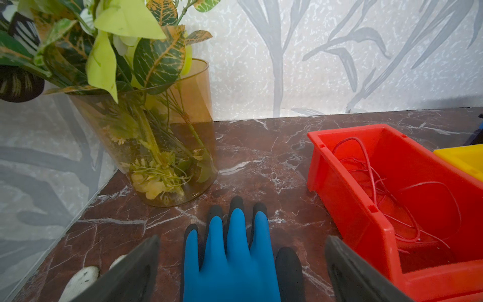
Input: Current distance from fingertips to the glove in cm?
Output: Roughly 8.8 cm
